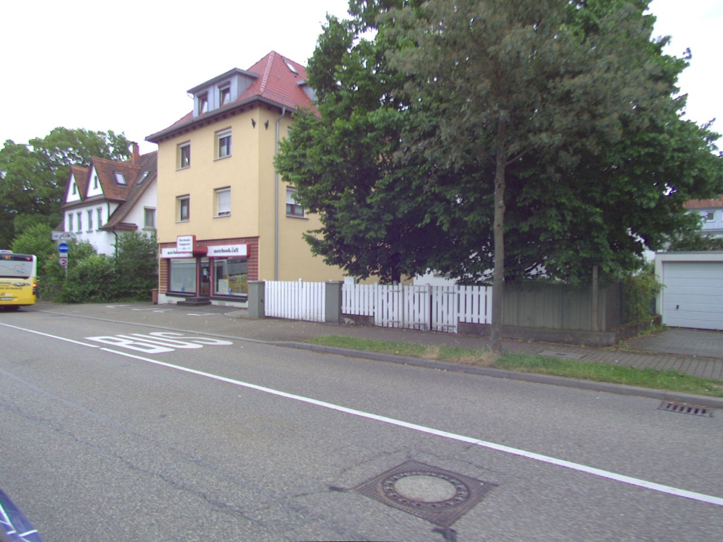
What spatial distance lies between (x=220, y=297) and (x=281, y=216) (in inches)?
199

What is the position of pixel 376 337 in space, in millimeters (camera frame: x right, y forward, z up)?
(353, 10602, -1516)

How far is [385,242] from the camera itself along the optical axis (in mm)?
14185

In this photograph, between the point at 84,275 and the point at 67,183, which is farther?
the point at 67,183

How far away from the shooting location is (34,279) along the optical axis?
21.8 m

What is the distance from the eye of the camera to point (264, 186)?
2023cm

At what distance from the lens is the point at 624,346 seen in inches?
348

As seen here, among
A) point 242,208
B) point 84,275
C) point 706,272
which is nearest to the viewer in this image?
point 706,272

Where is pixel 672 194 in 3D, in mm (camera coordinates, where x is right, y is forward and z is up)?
(5988, 8867, 1431)

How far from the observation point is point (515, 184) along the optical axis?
977cm

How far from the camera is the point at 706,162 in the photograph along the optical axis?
28.9 ft

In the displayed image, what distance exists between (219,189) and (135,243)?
10.0 metres

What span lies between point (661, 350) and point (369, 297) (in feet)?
22.3

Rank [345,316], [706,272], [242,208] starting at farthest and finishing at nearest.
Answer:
[242,208] → [706,272] → [345,316]

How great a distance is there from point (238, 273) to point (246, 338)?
1570 cm

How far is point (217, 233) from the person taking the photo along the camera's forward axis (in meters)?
21.9

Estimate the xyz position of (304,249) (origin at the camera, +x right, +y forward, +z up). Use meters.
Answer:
(-2.81, 22.26, 1.04)

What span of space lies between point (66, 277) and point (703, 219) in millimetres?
30914

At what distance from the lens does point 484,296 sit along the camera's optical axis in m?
10.6

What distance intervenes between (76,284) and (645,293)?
28.7 metres

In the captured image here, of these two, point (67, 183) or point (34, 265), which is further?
point (67, 183)

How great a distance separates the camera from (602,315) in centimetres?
917

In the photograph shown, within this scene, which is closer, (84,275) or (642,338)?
(642,338)
